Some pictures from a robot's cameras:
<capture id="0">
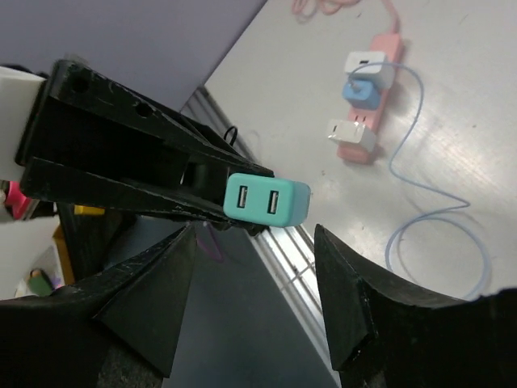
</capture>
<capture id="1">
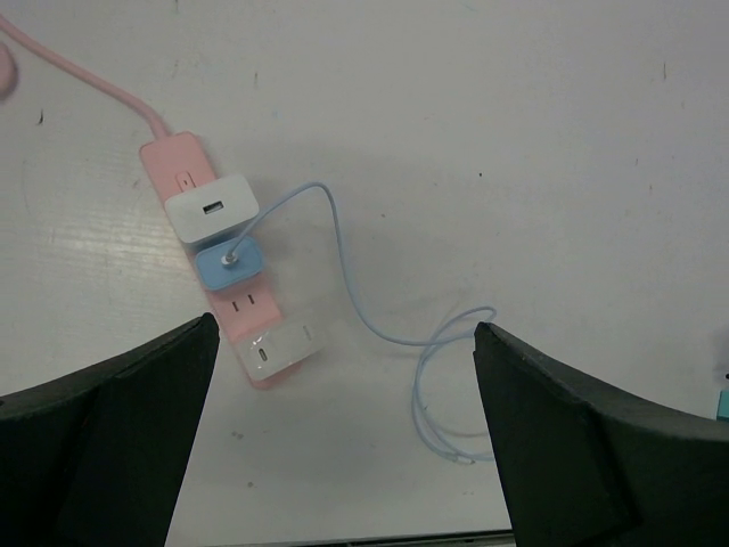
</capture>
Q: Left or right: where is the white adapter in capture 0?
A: right
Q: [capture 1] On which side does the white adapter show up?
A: left
